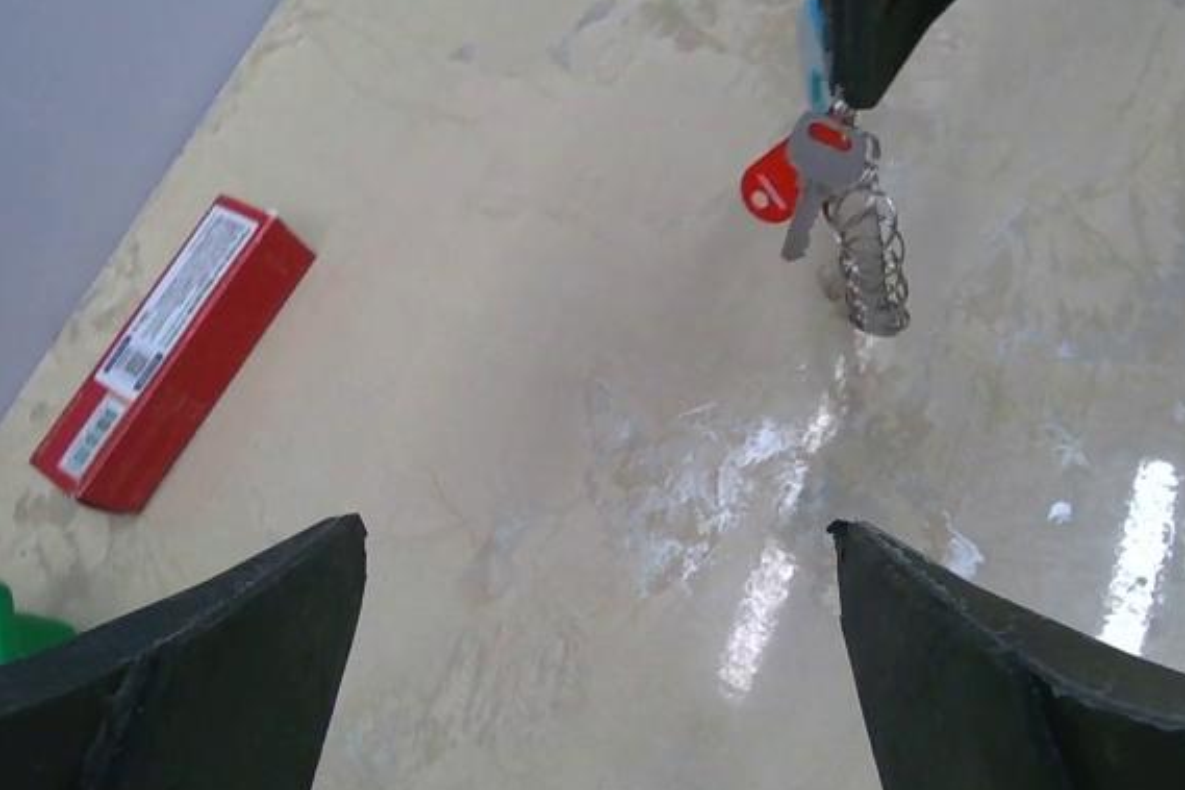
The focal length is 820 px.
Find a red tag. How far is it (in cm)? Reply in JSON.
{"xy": [769, 184], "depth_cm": 27.8}
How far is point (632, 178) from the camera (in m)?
0.470
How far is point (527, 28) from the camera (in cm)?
53.5
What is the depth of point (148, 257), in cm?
53.5
